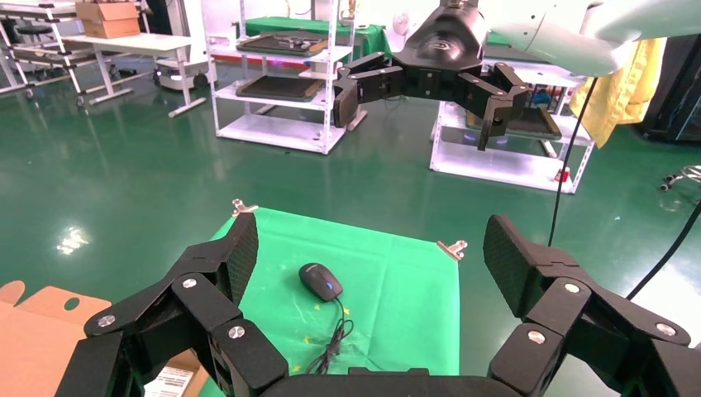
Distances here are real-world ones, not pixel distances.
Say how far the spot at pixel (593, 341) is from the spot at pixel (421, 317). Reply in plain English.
Straight-line distance, the spot at pixel (593, 341) to the spot at pixel (421, 317): 62.8 centimeters.
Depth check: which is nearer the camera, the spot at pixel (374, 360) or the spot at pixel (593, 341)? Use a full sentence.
In the comparison between the spot at pixel (374, 360) and the spot at pixel (593, 341), the closer to the camera is the spot at pixel (593, 341).
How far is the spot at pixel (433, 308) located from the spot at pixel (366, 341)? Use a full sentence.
The distance separating the spot at pixel (433, 308) and the spot at pixel (366, 341) is roughly 15.7 centimeters.
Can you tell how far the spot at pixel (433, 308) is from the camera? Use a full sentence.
The depth of the spot at pixel (433, 308) is 71.3 centimeters.
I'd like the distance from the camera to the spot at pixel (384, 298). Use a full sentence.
The camera depth at the spot at pixel (384, 298) is 73.0 centimeters.
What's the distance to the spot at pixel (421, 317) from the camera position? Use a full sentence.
The estimated depth of the spot at pixel (421, 317) from the camera is 69.6 centimeters.
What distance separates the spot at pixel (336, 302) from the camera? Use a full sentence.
Judging by eye, the spot at pixel (336, 302) is 71.9 centimeters from the camera.
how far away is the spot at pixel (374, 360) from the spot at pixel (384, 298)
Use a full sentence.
The direct distance between the spot at pixel (384, 298) and the spot at pixel (374, 360) works out to 13.9 centimeters.
